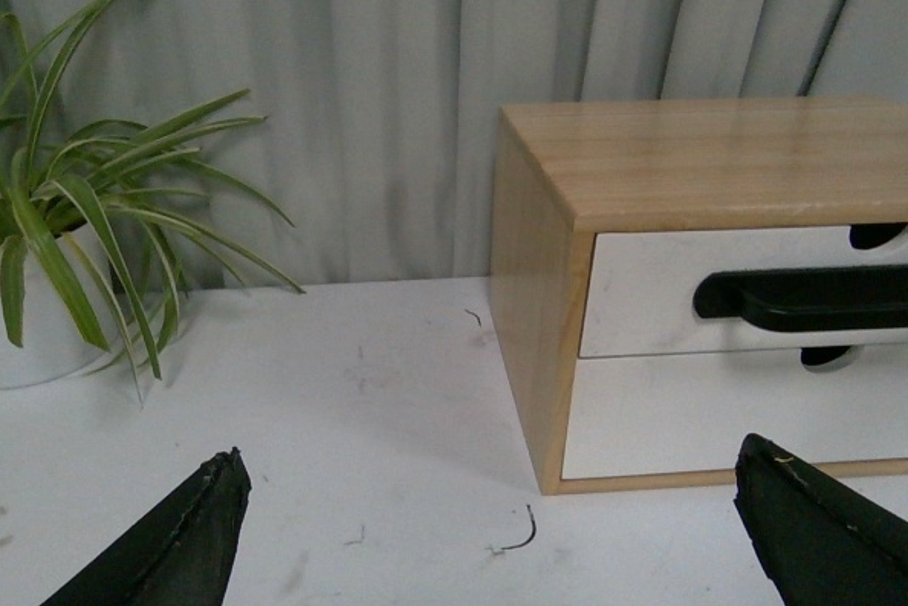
1. What's the left-right separation from the fingertips to the handle? (Unit: inches) Answer in a sentence.
The lateral move that lines the hand up with the handle is 8.7 inches right.
2. How far forward of the tool tip is the handle, along the tool axis? (Unit: inches) Answer in a sentence.
Depth-wise, along the approach, the handle lies in front of the fingers by 8.1 inches.
